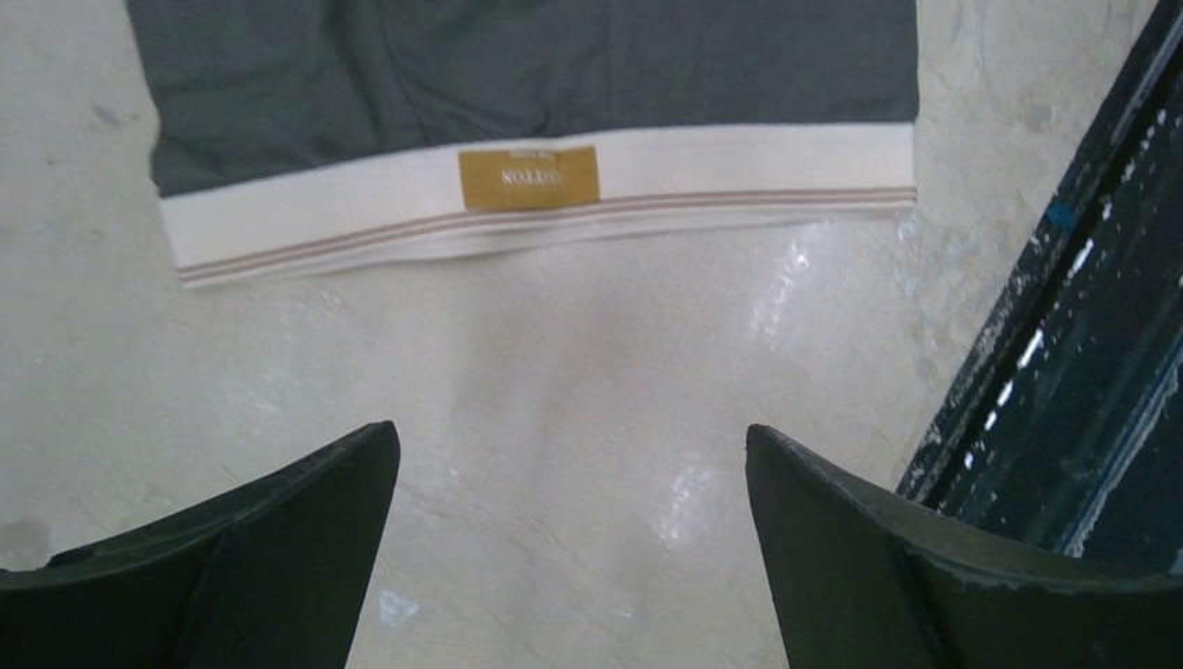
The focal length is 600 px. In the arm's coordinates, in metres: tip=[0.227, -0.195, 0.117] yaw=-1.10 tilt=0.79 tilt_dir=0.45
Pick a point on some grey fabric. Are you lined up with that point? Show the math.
Grey fabric: pixel (297, 84)
Where the gripper would land if lowered vertically: (572, 381)
Error right in the picture ≈ -0.112 m
Error up in the picture ≈ 0.121 m
Picture right, in the arm's axes = (cos(yaw), sin(yaw)) = (cos(-1.10), sin(-1.10)) = (0.454, -0.891)
Picture up, in the arm's axes = (-sin(yaw), cos(yaw)) = (0.891, 0.454)
Move = error right × picture right + error up × picture up = -0.112 × (0.454, -0.891) + 0.121 × (0.891, 0.454) = (0.057, 0.155) m
Target = tip + move = (0.227, -0.195) + (0.057, 0.155) = (0.284, -0.040) m
Distance to move = √(0.057² + 0.155²) = 0.165 m
Lined up (within 0.02 m)? 0.165 ≥ 0.02, so no
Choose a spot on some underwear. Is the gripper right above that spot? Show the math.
Underwear: pixel (392, 128)
Where the gripper would land if lowered vertically: (572, 381)
Error right in the picture ≈ -0.074 m
Error up in the picture ≈ 0.104 m
Picture right, in the arm's axes = (cos(yaw), sin(yaw)) = (cos(-1.10), sin(-1.10)) = (0.454, -0.891)
Picture up, in the arm's axes = (-sin(yaw), cos(yaw)) = (0.891, 0.454)
Move = error right × picture right + error up × picture up = -0.074 × (0.454, -0.891) + 0.104 × (0.891, 0.454) = (0.059, 0.113) m
Target = tip + move = (0.227, -0.195) + (0.059, 0.113) = (0.286, -0.082) m
Distance to move = √(0.059² + 0.113²) = 0.127 m
Lined up (within 0.02 m)? 0.127 ≥ 0.02, so no
